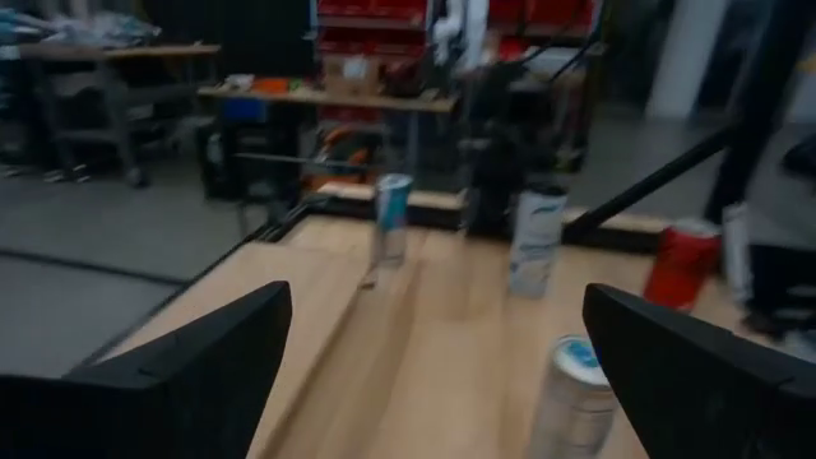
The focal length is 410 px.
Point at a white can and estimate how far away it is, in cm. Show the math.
Pixel: (539, 211)
Endpoints: (514, 238), (557, 245)
Size in pixels = √((557 - 514)² + (245 - 238)²) = 44 px
Physical size ≈ 5.7 cm
Depth = focal length · physical size / size in pixels = 410 · 5.7 / 44 = 53.1 cm
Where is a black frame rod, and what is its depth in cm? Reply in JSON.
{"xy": [712, 145], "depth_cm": 63.1}
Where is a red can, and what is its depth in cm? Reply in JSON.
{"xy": [690, 240], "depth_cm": 51.6}
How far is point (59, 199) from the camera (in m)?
3.427
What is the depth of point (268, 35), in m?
4.138
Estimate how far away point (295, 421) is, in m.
0.392
